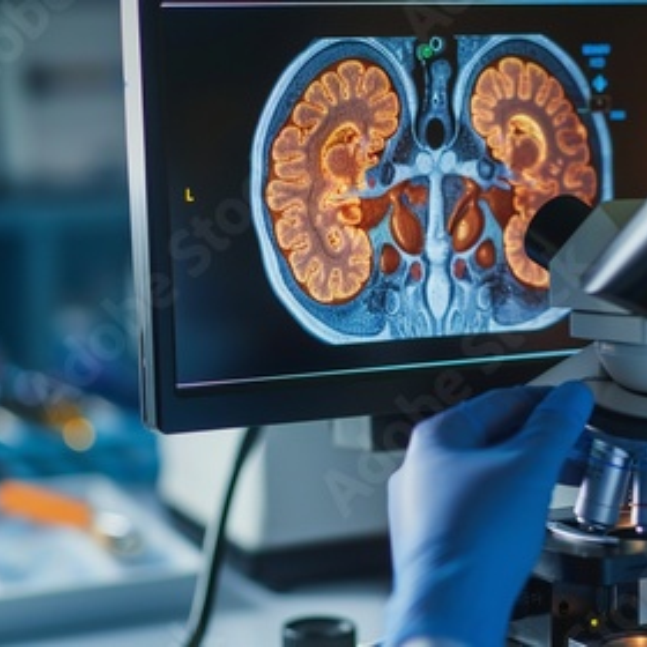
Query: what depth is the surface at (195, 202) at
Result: I'd say 95.4 centimeters.
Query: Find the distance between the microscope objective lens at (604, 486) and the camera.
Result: Close to 94.4 centimeters.
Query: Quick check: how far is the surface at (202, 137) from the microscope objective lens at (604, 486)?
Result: About 21.2 centimeters, straight-line.
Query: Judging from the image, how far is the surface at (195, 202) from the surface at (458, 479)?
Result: It comes to 15.6 centimeters.
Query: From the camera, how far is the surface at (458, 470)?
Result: Depth: 92.1 centimeters.
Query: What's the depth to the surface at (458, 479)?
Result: 91.7 centimeters from the camera.
